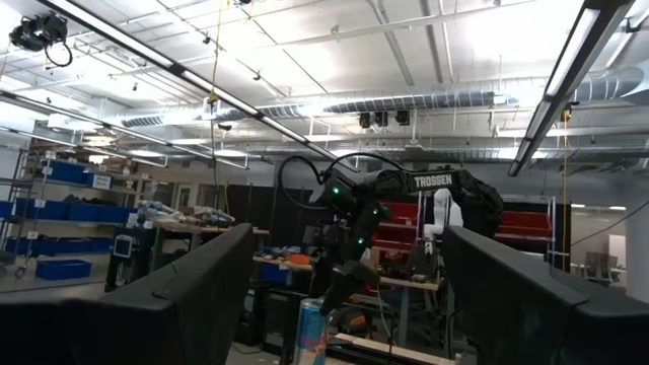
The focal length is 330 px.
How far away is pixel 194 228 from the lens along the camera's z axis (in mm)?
3553

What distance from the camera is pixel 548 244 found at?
11.111 ft

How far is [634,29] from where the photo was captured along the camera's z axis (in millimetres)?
2577

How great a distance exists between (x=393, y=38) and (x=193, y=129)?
352.1 centimetres

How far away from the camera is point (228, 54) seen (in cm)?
356.5

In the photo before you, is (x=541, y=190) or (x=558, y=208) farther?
(x=541, y=190)

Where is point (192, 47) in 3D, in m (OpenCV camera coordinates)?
(-1.425, -1.469, 3.460)

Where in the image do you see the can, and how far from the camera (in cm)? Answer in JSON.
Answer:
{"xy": [311, 330], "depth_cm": 52.3}

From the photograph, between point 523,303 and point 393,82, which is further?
point 393,82

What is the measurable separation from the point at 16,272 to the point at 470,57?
551.8 cm

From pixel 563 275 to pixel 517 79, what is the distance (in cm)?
383.6

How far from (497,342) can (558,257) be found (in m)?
4.072

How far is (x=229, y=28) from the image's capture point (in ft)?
10.410

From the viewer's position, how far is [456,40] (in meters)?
2.977

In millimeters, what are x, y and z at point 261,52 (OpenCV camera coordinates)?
(-697, -1422, 3489)

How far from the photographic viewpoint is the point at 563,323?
0.063 meters

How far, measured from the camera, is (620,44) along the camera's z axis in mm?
2815

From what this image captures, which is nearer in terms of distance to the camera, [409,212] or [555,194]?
[409,212]
